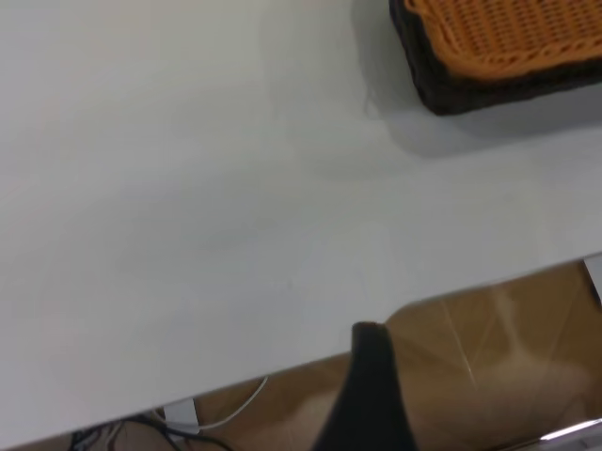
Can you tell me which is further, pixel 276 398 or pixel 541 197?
pixel 276 398

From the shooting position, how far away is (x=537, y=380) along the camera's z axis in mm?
1326

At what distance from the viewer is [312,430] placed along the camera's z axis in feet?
4.21

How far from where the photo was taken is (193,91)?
553 mm

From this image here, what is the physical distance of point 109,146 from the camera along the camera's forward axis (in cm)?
53.2

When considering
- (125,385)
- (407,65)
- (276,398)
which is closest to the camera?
(125,385)

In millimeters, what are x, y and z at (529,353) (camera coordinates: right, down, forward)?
(512, 281, 1342)

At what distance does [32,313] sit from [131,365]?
3.73 inches

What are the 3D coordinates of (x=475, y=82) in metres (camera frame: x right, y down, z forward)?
(0.128, -0.115, 0.443)

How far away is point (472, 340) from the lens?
134.4cm

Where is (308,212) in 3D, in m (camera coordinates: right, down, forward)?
(0.001, -0.018, 0.517)

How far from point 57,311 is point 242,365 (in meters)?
0.16

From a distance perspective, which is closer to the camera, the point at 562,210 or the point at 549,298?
the point at 562,210

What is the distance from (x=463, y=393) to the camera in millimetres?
1310

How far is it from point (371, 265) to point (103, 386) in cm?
24.1

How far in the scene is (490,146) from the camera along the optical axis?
544 millimetres

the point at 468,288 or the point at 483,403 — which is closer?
the point at 468,288

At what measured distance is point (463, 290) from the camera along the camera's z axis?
499mm

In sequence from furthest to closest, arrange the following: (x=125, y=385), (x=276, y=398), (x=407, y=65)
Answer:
(x=276, y=398), (x=407, y=65), (x=125, y=385)

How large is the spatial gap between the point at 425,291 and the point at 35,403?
32.9 centimetres

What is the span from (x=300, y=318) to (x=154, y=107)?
0.797ft

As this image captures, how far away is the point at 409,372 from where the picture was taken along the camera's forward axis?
131.8cm

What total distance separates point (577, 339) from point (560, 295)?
107 millimetres
